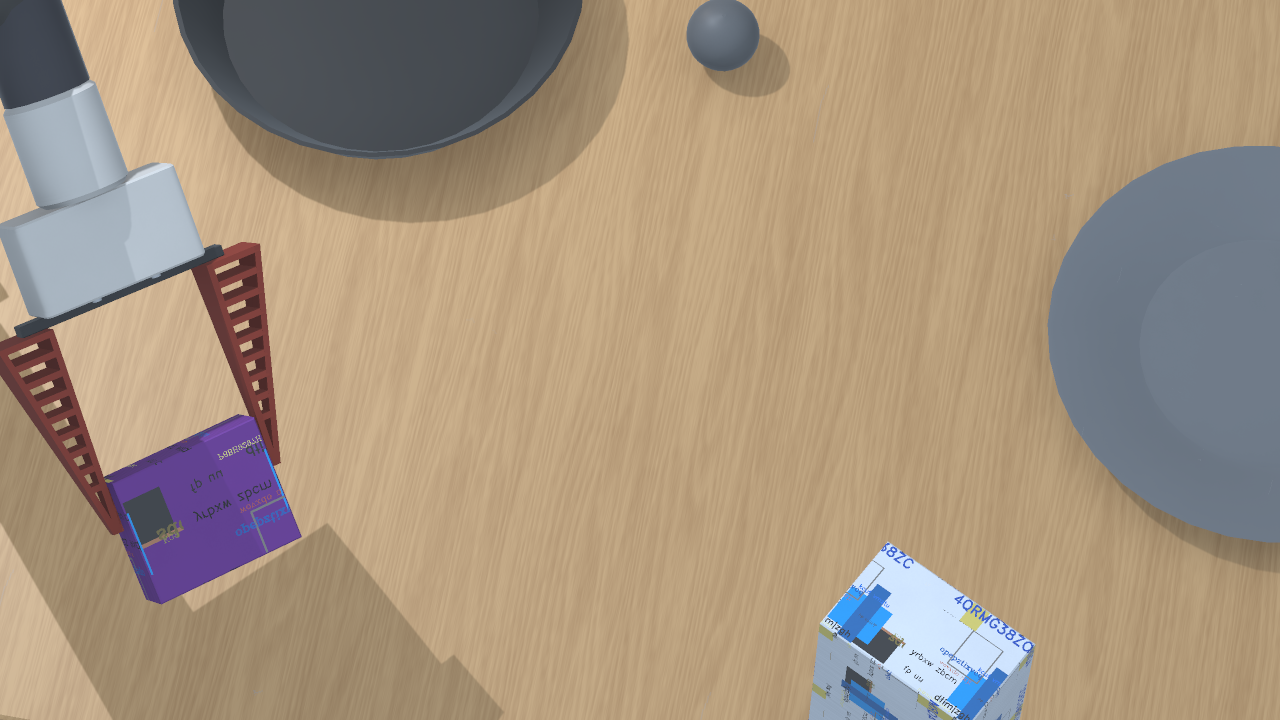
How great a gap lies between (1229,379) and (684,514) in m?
0.32

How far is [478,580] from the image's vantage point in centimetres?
270.8

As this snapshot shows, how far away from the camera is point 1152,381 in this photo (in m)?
2.77

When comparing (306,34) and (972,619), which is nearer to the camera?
(972,619)

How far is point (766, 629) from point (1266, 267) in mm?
368

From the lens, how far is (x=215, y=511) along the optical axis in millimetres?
2528

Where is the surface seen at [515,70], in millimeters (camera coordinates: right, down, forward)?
(-73, -169, 2853)

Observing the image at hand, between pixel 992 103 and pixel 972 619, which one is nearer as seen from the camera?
pixel 972 619

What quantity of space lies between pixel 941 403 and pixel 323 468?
35.1 centimetres

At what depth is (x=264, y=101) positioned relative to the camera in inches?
111.87

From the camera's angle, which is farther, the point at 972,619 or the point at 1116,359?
the point at 1116,359

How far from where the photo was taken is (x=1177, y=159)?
2.81 m

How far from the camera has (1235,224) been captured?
281.0cm

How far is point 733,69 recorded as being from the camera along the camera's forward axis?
2.85 meters

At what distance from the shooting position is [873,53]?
2.87m

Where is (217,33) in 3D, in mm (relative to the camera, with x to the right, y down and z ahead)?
(-247, -191, 2854)

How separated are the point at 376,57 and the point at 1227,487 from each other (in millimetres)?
558
